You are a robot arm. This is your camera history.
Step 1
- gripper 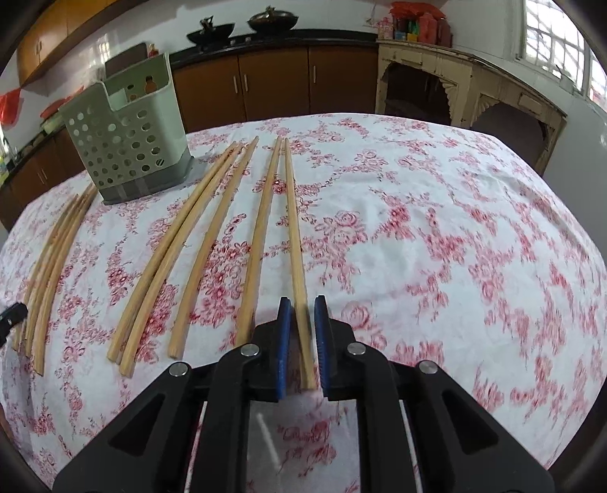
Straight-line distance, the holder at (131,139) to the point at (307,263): two hundred seven millimetres.
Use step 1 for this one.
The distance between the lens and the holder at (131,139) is one hundred sixty-six millimetres.
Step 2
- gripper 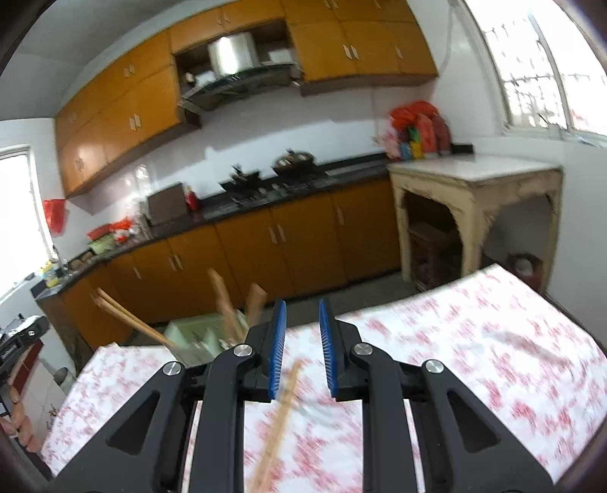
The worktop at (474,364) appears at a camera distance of two hundred seventy-two millimetres.
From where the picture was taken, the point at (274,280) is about one thousand six hundred seven millimetres away.
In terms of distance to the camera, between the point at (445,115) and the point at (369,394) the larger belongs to the point at (445,115).
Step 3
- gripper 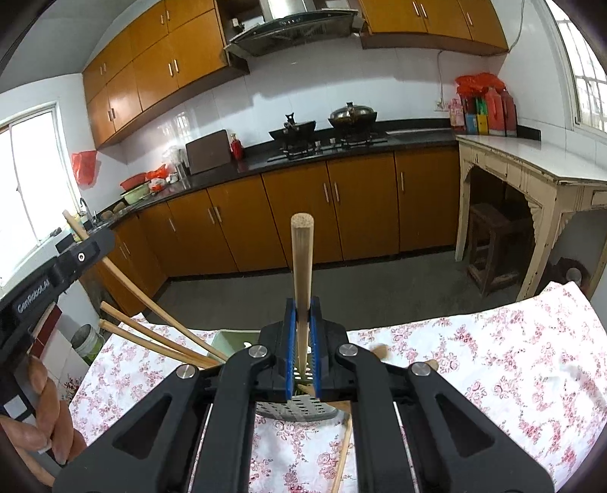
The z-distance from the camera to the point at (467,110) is one thousand two hundred twenty-nine millimetres.
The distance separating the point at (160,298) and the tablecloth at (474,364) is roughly two thousand one hundred forty-one millimetres.
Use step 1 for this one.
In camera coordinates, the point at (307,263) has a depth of one hundred fifty-three millimetres.
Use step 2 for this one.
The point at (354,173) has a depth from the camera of one thousand six hundred thirteen millimetres.
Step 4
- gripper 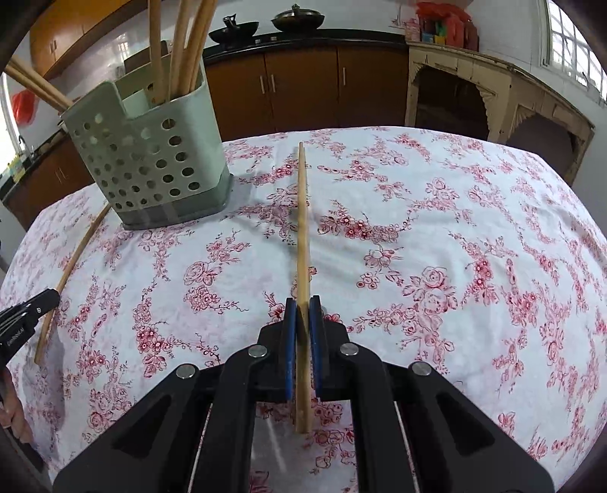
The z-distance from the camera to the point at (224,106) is one thousand one hundred three millimetres.
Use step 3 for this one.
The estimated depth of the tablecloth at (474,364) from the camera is two hundred fifty-seven millimetres.
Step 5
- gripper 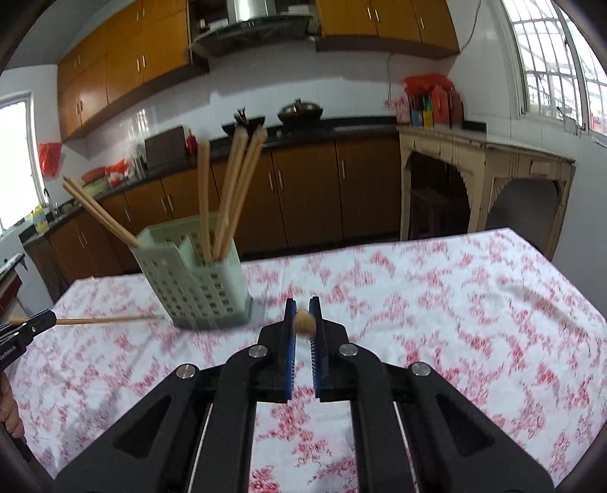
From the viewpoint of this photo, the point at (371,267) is three hundred eighty-three millimetres away.
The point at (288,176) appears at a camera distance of one thousand three hundred seventy-three millimetres.
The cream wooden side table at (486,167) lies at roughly five hundred fifty-eight millimetres from the camera.
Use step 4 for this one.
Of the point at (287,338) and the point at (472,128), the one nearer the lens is the point at (287,338).
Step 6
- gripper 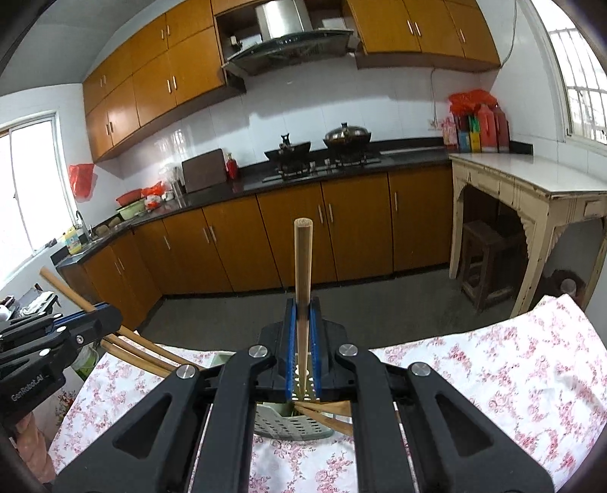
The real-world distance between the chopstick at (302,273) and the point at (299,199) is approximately one thousand two hundred forty-nine millimetres.
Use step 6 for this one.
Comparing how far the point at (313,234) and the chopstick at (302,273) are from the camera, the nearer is the chopstick at (302,273).
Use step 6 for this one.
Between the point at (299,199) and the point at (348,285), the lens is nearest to the point at (299,199).
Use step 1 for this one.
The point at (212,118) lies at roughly one thousand one hundred seventy-six millimetres from the camera.
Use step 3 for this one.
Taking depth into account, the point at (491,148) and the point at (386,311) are nine hundred sixty-seven millimetres apart.
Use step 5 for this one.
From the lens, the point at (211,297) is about two hundred seventy-seven millimetres away.
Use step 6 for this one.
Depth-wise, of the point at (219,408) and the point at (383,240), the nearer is the point at (219,408).
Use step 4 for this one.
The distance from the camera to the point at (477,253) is one hundred forty-six millimetres.
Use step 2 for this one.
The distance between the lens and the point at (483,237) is six hundred eighty-six millimetres.
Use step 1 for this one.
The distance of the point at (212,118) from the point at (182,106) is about two hundred thirteen millimetres.
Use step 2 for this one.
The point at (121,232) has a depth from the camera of one thousand seven hundred ninety-three millimetres.
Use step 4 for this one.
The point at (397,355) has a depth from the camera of one hundred nine millimetres.
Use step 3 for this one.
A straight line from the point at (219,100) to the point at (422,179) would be one thousand six hundred fifty-six millimetres long.
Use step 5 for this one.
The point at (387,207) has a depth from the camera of one thousand five hundred three millimetres.
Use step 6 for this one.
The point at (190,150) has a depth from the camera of one thousand seven hundred ninety-nine millimetres.
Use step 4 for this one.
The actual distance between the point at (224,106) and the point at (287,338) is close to one thousand three hundred eighty-two millimetres.
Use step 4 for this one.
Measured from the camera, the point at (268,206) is one hundred ninety-five millimetres away.
